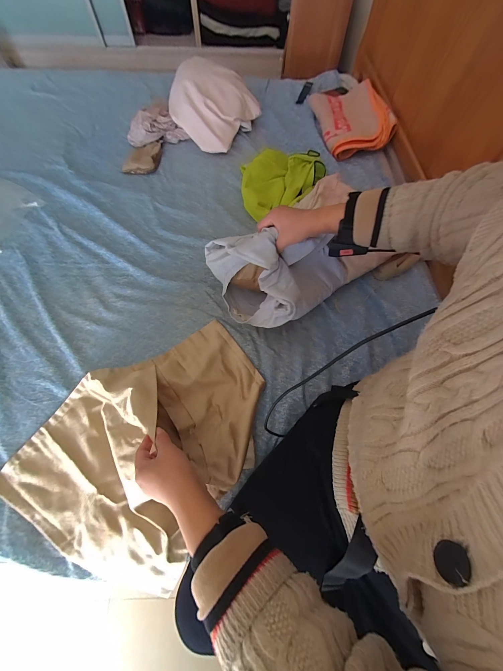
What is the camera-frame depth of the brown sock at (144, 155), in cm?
88.3
